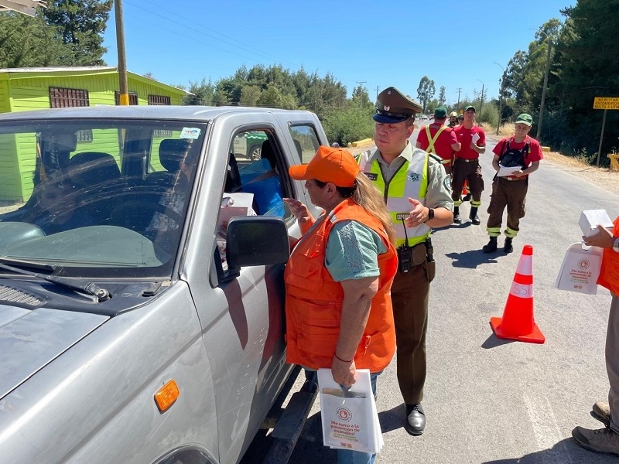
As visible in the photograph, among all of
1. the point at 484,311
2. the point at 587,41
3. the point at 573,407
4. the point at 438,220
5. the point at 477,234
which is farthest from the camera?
the point at 587,41

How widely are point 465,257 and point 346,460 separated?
5248 millimetres

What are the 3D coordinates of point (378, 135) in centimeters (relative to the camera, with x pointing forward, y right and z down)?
(287, 42, -58)

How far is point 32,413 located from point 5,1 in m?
7.65

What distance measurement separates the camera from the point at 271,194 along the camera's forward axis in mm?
2818

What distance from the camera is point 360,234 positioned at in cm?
190

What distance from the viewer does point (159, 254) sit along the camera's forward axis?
171 centimetres

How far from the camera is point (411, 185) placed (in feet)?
9.36

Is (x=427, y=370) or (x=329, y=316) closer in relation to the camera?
(x=329, y=316)

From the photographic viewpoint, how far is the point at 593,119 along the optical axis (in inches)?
1357

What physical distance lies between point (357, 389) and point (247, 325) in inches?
21.9

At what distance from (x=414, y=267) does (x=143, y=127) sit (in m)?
1.72

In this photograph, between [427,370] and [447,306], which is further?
[447,306]

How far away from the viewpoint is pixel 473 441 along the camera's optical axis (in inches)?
118

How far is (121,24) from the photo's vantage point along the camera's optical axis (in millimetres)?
13992

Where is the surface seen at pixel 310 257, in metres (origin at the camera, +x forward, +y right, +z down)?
(1.97, 0.00, 0.10)

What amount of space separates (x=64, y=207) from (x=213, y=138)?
0.70 meters

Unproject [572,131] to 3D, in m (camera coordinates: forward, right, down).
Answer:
(36.31, 20.10, -7.65)

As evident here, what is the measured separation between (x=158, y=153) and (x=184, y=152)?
16 cm

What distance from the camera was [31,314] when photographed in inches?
54.6

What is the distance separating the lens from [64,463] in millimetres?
1066

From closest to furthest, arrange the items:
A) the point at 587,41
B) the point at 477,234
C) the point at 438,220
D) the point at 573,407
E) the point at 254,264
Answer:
the point at 254,264, the point at 438,220, the point at 573,407, the point at 477,234, the point at 587,41
